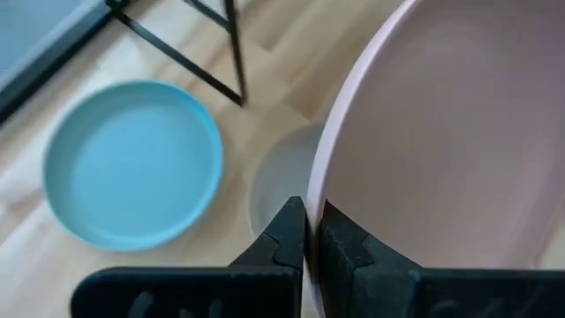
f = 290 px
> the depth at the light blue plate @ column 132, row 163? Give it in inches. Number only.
12.6
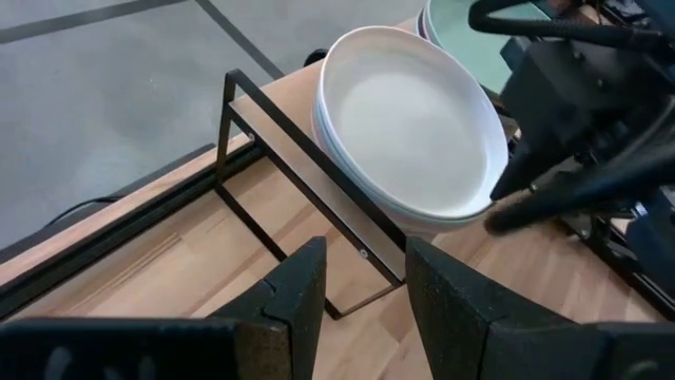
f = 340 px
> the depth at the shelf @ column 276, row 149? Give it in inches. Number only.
10.7
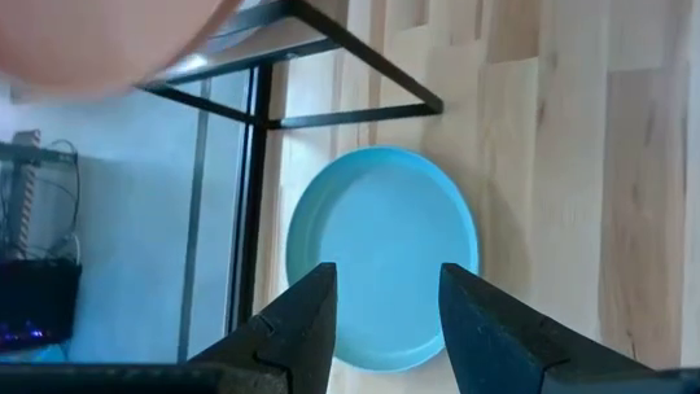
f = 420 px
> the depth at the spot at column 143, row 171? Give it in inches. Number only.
87.0
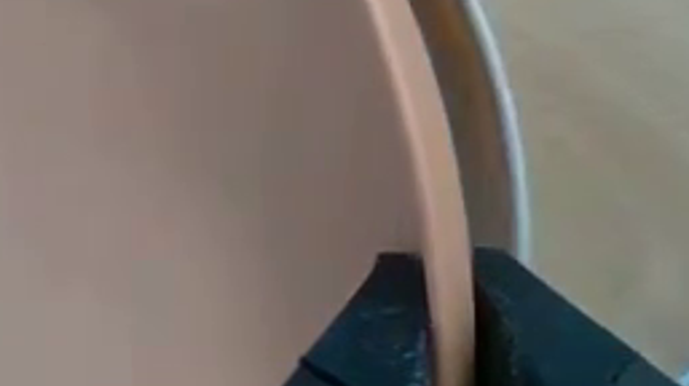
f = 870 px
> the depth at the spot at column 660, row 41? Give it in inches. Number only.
5.6
